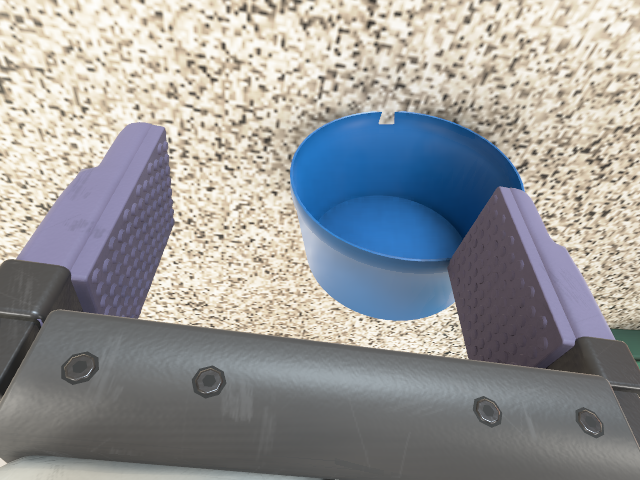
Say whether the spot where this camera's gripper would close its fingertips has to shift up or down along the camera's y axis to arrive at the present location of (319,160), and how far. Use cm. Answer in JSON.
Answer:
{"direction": "up", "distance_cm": 2.9}

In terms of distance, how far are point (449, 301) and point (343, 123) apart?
9.9 cm

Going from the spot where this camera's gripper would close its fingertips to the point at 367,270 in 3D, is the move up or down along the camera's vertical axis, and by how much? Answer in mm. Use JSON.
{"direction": "down", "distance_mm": 22}

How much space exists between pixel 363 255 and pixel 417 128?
9.6 cm

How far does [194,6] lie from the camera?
0.560ft

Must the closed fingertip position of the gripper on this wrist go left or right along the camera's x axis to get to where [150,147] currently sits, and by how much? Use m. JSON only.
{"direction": "left", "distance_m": 0.044}

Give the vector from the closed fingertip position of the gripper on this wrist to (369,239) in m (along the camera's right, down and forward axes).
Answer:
(0.024, 0.011, 0.088)

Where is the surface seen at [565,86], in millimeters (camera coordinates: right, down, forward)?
(120, -75, 204)

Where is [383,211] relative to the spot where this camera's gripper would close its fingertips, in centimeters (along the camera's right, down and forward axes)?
(3.3, -0.5, 10.3)

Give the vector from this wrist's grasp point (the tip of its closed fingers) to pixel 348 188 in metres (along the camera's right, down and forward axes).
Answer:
(0.014, -0.018, 0.103)

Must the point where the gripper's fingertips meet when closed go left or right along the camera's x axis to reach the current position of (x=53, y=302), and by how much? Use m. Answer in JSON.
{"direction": "left", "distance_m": 0.048}

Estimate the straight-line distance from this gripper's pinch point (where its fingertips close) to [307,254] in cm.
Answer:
6.7

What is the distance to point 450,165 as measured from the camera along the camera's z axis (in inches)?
8.48

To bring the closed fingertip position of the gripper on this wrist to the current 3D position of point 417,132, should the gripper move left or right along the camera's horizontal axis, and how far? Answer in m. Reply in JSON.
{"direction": "right", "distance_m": 0.048}

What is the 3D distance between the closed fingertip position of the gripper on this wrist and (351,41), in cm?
9.4

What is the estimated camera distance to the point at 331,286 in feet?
0.610

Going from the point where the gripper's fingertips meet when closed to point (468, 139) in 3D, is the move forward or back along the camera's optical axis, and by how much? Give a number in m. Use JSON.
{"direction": "forward", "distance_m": 0.072}

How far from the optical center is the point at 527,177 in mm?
245

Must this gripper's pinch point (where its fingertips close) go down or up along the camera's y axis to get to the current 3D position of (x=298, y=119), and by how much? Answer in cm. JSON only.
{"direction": "up", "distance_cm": 5.0}

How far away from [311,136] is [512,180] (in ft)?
0.301
